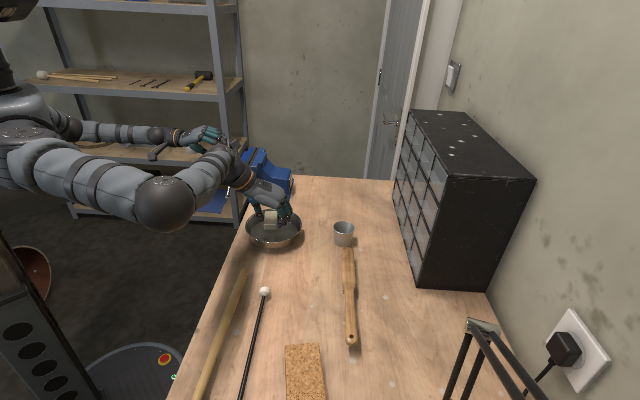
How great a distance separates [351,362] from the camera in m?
0.587

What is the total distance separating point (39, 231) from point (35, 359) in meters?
1.851

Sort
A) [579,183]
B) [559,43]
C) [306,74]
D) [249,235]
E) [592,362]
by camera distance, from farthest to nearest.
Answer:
[306,74] → [249,235] → [559,43] → [579,183] → [592,362]

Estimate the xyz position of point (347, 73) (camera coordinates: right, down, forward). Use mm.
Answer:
(182, -835, 2125)

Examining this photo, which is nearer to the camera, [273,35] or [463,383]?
[463,383]

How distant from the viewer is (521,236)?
2.044 feet

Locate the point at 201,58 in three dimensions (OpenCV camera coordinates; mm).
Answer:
(-780, -931, 2117)

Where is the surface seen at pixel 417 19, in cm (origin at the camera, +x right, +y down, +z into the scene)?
(33.5, -62.0, 110.5)

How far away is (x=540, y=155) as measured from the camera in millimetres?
582

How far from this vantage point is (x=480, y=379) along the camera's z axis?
0.571 meters

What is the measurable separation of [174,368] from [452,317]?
107.0cm

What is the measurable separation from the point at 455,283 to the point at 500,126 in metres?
0.368

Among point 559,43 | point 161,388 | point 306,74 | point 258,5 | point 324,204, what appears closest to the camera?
point 559,43

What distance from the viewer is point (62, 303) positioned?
67.28 inches

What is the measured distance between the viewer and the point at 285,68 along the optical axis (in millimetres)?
2126

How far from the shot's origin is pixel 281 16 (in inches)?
77.41

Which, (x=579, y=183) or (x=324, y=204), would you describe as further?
(x=324, y=204)

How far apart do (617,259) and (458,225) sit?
0.251m

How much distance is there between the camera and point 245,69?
84.31 inches

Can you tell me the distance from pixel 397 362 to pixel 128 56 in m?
2.435

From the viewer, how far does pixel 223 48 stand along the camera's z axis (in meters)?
2.078

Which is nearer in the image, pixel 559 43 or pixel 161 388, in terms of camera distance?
pixel 559 43

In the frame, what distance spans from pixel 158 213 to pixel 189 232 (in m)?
1.961
